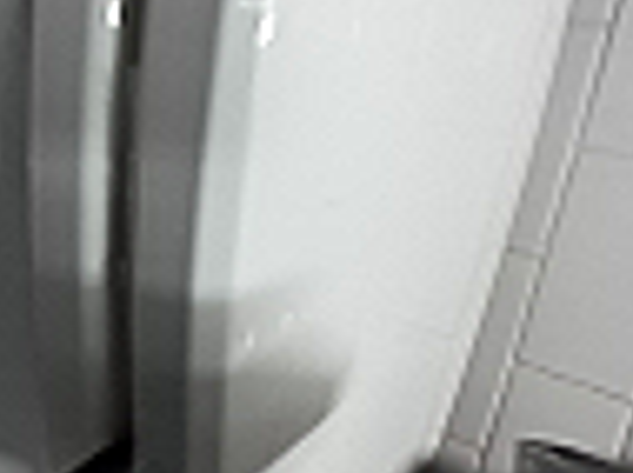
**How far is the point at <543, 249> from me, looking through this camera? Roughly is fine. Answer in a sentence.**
Measured from the camera, the point at <543, 249> is 44 cm away.

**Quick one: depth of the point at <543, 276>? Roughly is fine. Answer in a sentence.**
The camera is separated from the point at <543, 276> by 44 cm.

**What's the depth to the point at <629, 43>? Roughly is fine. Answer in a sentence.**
The distance from the camera to the point at <629, 43> is 42 cm.

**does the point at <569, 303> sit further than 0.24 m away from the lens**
Yes.

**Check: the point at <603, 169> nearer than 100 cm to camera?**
Yes.

